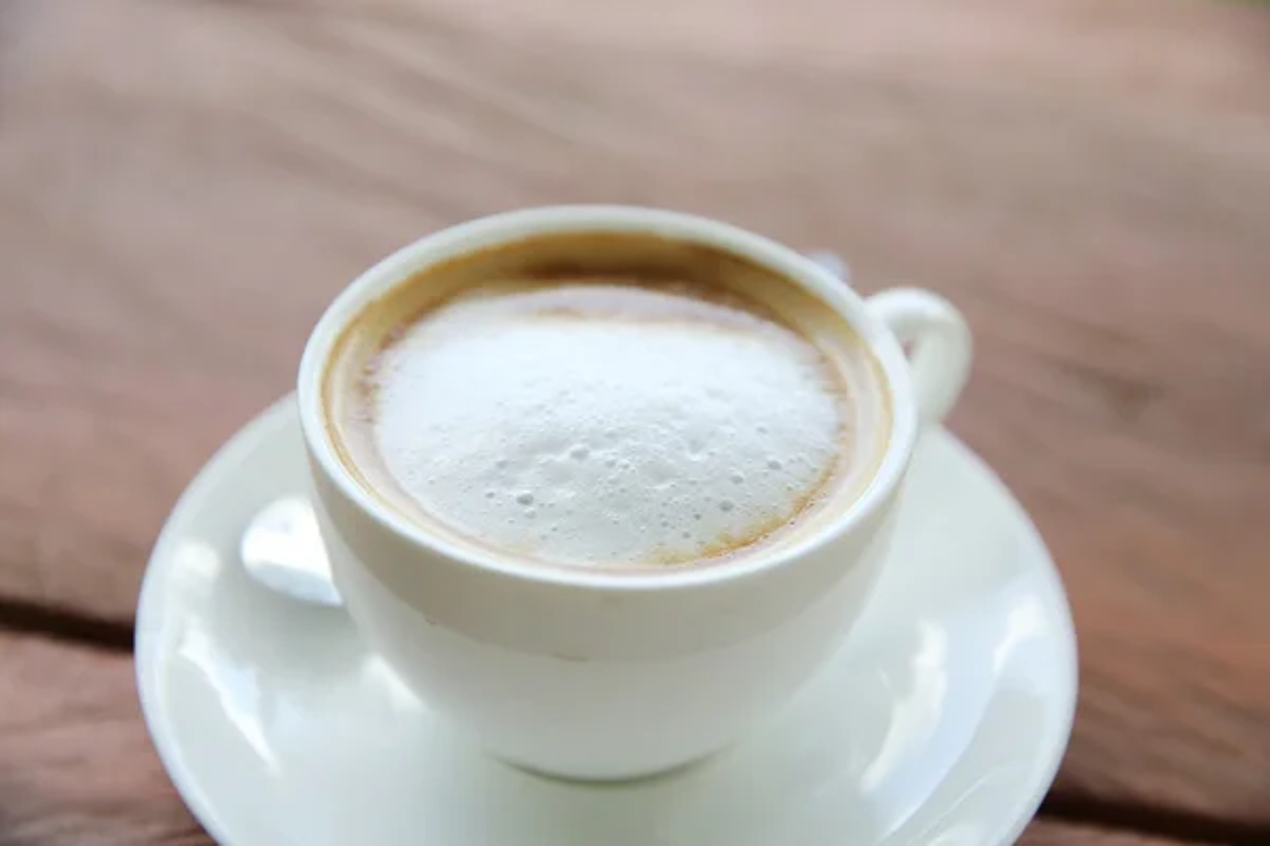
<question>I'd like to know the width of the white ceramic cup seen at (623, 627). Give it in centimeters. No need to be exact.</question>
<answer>9 centimeters</answer>
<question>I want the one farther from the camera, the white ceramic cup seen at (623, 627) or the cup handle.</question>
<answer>the cup handle</answer>
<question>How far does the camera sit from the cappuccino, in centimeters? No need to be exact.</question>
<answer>33 centimeters</answer>
